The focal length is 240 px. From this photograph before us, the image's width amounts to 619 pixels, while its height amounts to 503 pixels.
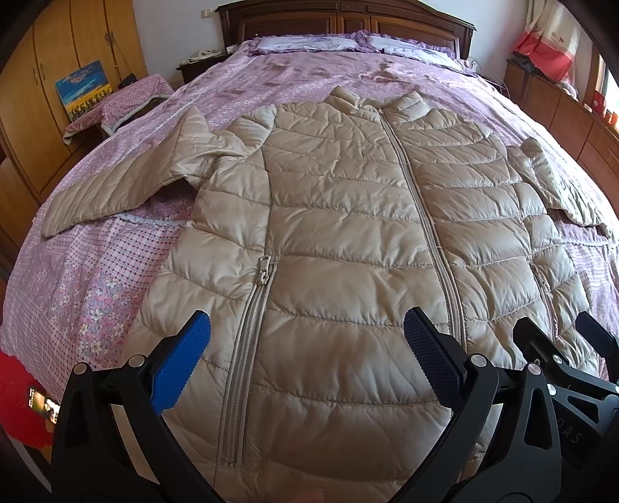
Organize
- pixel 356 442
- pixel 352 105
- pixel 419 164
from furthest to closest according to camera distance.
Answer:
pixel 352 105, pixel 419 164, pixel 356 442

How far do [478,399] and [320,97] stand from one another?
545 mm

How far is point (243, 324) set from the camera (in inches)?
5.49

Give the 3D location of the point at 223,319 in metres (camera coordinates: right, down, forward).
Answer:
(-0.053, 0.046, 0.140)

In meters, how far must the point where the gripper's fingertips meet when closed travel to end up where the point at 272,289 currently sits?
0.035

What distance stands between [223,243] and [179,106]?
0.637 metres

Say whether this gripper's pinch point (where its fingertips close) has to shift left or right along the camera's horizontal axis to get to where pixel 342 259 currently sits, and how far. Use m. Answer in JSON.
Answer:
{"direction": "right", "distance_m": 0.025}

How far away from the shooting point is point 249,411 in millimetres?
106

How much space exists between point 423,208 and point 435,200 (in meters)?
0.017

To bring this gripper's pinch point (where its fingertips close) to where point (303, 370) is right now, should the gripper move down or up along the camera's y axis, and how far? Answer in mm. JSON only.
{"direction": "down", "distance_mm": 32}

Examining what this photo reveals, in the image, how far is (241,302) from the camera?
150mm

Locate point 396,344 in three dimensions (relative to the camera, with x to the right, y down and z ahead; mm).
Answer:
(51, 55, 119)

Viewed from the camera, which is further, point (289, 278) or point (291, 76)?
point (291, 76)

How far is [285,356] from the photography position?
123mm

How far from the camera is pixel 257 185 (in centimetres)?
21.9

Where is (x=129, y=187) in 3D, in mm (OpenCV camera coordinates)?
(-226, -76, 232)

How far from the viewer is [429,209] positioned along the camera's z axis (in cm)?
19.7

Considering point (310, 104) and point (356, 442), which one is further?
point (310, 104)

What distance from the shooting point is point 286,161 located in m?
0.244

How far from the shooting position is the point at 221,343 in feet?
0.424

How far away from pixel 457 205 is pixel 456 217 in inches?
0.63

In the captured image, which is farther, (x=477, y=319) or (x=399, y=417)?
(x=477, y=319)

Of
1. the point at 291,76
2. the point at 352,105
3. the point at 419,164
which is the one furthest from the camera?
the point at 291,76

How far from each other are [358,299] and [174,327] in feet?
0.394

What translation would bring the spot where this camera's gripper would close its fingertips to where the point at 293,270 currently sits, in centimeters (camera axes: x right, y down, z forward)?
(-0.9, -1.9, 3.3)

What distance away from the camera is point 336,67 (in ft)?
2.205

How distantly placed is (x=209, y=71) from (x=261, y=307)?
3.902 feet
